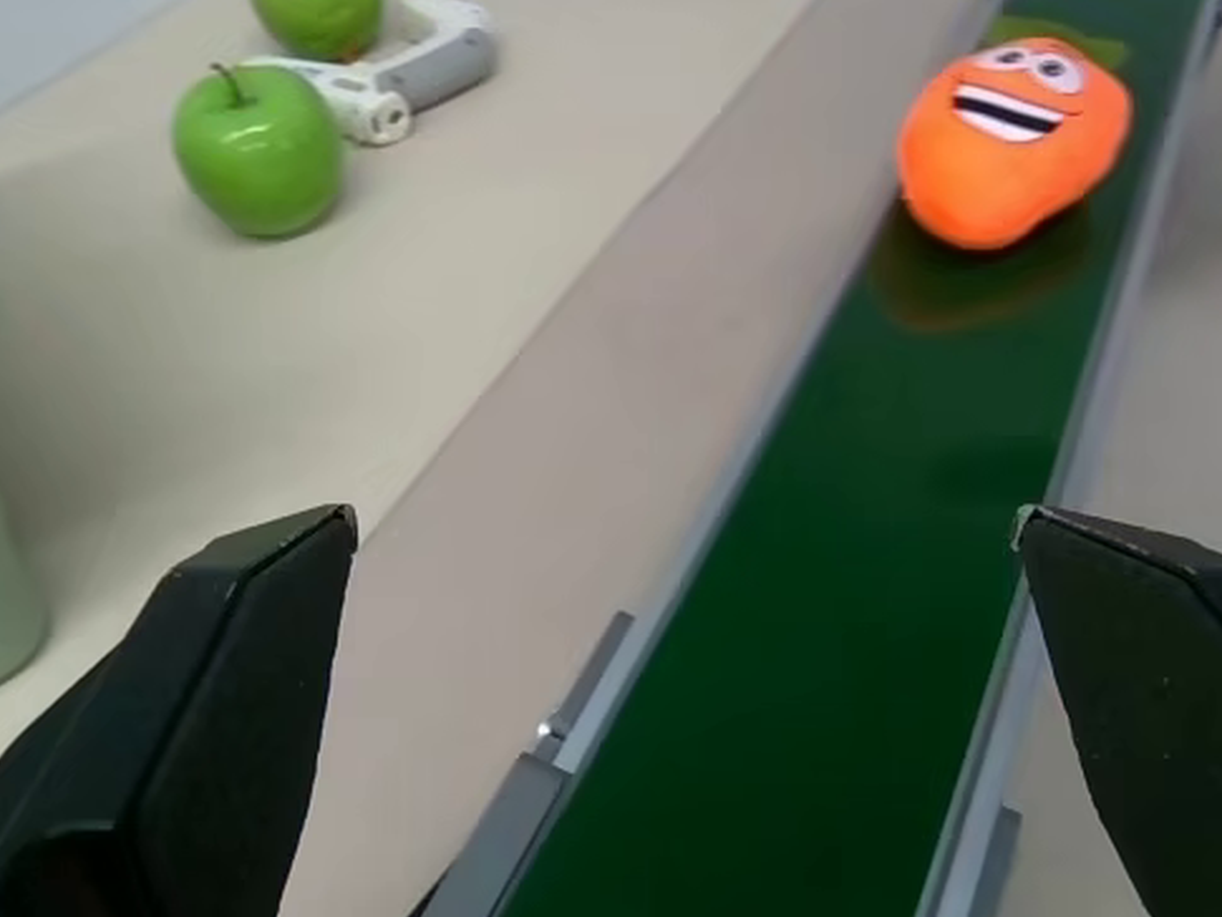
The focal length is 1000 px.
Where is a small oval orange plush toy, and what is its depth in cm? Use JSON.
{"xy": [1016, 129], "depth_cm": 32.8}
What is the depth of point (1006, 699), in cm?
24.0
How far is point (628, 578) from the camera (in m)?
0.353
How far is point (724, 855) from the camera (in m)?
0.223
